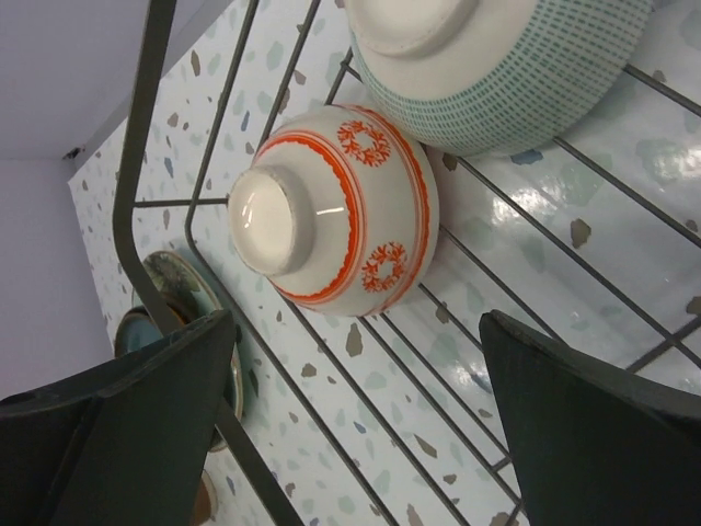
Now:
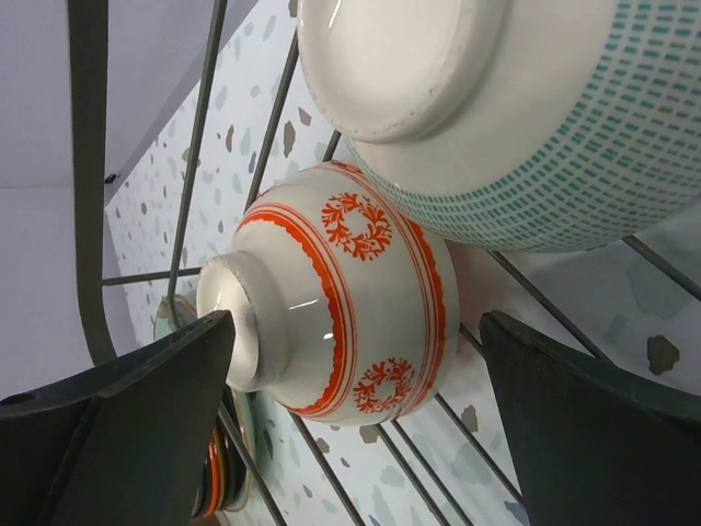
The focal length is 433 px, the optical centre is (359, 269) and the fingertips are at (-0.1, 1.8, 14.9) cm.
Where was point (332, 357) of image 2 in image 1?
[348, 241]
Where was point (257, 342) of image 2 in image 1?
[291, 228]
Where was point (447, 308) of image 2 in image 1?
[430, 208]
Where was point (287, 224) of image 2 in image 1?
[309, 142]
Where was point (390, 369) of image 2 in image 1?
[390, 251]
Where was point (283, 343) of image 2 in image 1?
[308, 235]
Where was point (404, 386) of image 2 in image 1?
[399, 267]
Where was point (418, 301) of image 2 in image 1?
[411, 199]
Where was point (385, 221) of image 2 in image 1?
[384, 141]
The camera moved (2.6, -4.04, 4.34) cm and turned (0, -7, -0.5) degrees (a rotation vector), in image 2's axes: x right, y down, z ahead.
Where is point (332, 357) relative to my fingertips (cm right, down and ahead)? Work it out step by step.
Match in image 1: (348, 241)
Lens distortion: small
Corrected for the turn = (348, 241) rotated by (0, 7, 0.5) degrees = (401, 241)
Parallax in y = 241 − 357 = -116 px
Pixels from centre = 241 − 269 = -28 px
Depth = (focal length × move down − pixels from centre × move ahead) / parallax = (433 × (-4.04) − (-28) × 4.34) / (-116) = (-1749.32 − (-121.52)) / (-116) = -1627.8 / (-116) = 14.0 cm
Right of the camera = (x − centre x) × depth / focal length = (332 − 359) × 14.0 / 433 = -0.9 cm
Down from the camera = (y − centre y) × depth / focal length = (357 − 269) × 14.0 / 433 = 2.8 cm
Offset = (right, down, depth) − fingertips = (-0.9, 2.8, 14.0) − (-0.1, 1.8, 14.9) = (-0.8, 1.0, -0.9) cm
Between the fingers? yes
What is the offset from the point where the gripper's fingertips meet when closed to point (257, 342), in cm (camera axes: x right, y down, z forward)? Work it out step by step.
Match in image 1: (291, 228)
Lens distortion: small
Corrected for the turn = (291, 228) rotated by (0, 7, 0.5) degrees = (345, 228)
Parallax in y = 228 − 342 = -114 px
Pixels from centre = 228 − 269 = -41 px
Depth = (focal length × move down − pixels from centre × move ahead) / parallax = (433 × (-4.04) − (-41) × 4.34) / (-114) = (-1749.32 − (-177.94)) / (-114) = -1571.38 / (-114) = 13.8 cm
Right of the camera = (x − centre x) × depth / focal length = (257 − 359) × 13.8 / 433 = -3.3 cm
Down from the camera = (y − centre y) × depth / focal length = (342 − 269) × 13.8 / 433 = 2.3 cm
Offset = (right, down, depth) − fingertips = (-3.3, 2.3, 13.8) − (-0.1, 1.8, 14.9) = (-3.2, 0.5, -1.1) cm
Between the fingers? maybe
